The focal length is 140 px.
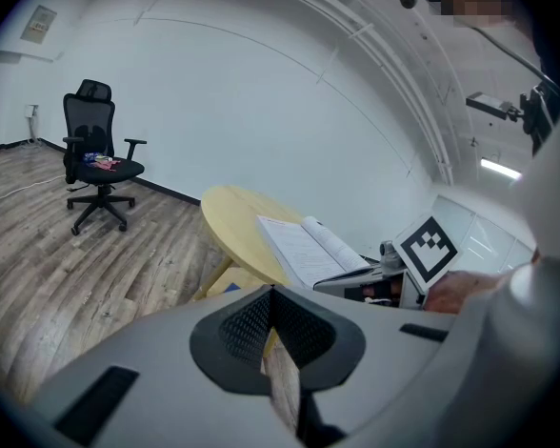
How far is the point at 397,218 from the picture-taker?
283.1 cm

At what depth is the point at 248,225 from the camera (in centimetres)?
34.0

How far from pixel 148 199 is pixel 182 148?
70.6 cm

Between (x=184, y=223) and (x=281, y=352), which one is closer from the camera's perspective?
(x=281, y=352)

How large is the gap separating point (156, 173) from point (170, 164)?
219 mm

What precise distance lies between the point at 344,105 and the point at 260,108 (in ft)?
3.711

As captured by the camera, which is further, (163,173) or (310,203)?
(310,203)

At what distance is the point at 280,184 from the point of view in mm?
1827

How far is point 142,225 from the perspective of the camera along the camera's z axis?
0.946 metres

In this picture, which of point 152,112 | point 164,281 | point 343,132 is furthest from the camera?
point 343,132

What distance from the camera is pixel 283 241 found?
32.9 cm

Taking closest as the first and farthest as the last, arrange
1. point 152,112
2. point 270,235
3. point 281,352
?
point 270,235 < point 281,352 < point 152,112

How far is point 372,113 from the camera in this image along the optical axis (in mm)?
1634

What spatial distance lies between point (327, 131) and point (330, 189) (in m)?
0.808

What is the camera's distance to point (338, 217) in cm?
233.8

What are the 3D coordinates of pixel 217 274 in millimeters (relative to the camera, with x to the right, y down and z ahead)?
(-231, 189, 496)

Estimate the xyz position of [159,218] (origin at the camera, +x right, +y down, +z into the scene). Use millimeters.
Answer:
(-1162, -42, 1135)

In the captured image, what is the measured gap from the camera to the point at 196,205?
1675mm

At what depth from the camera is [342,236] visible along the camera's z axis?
258.2cm

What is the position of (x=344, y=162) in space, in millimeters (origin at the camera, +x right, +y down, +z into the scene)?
(932, -874, 1891)

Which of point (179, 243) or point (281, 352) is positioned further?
point (179, 243)

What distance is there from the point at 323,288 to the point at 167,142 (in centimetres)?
198.0

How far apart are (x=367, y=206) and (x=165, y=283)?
9.585 ft
